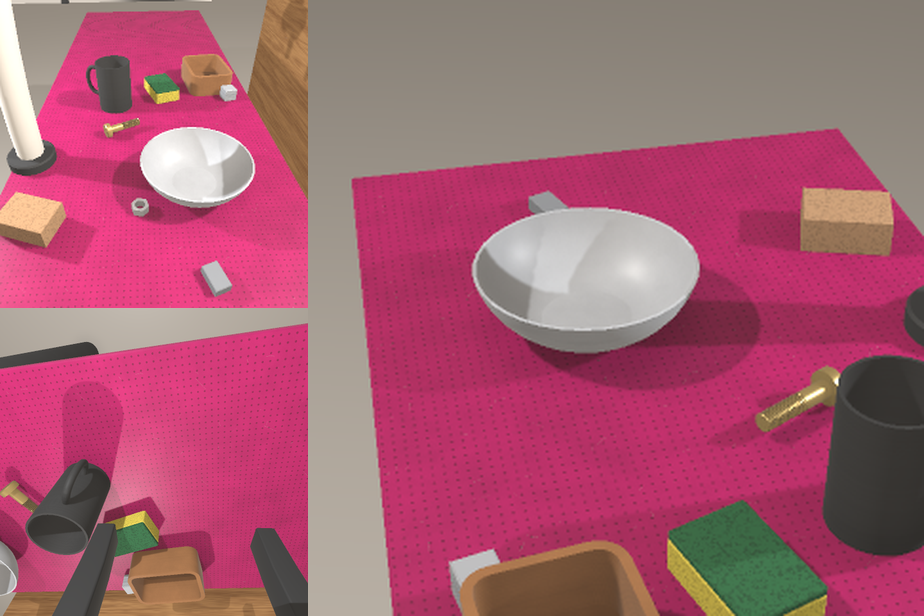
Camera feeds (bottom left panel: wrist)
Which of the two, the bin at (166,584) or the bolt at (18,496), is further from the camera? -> bin
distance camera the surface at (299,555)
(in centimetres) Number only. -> 43.5
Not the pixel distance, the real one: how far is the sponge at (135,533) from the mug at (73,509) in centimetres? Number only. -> 14.6
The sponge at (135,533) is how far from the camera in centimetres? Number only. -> 38.6
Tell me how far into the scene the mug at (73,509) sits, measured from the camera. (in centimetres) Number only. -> 27.5
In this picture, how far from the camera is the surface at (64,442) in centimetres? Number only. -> 34.0
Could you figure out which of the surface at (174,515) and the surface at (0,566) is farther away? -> surface at (0,566)
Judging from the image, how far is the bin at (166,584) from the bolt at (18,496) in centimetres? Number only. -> 36.0
